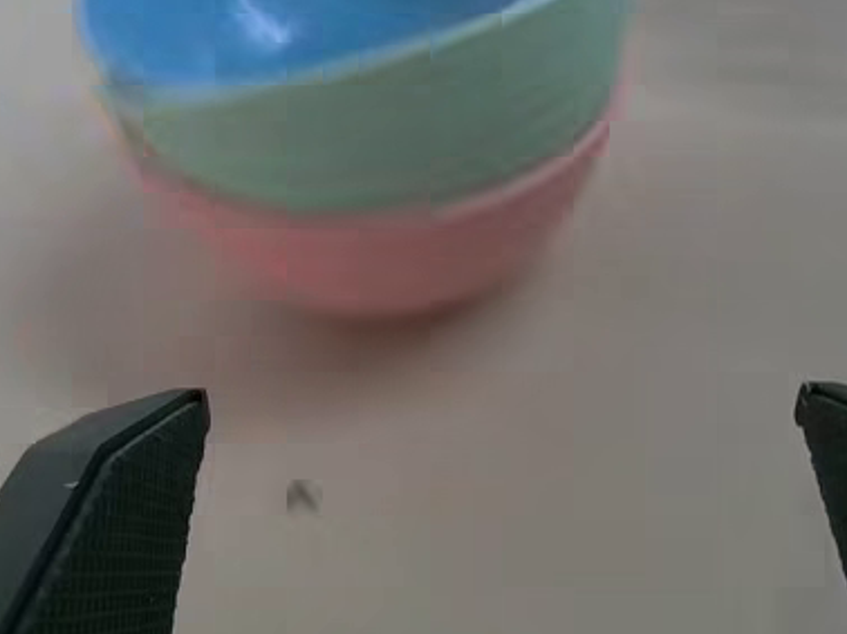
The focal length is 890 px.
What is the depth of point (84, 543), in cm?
6.7
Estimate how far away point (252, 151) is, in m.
0.176
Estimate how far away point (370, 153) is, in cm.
17.5
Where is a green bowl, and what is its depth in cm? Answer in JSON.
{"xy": [411, 101], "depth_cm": 16.8}
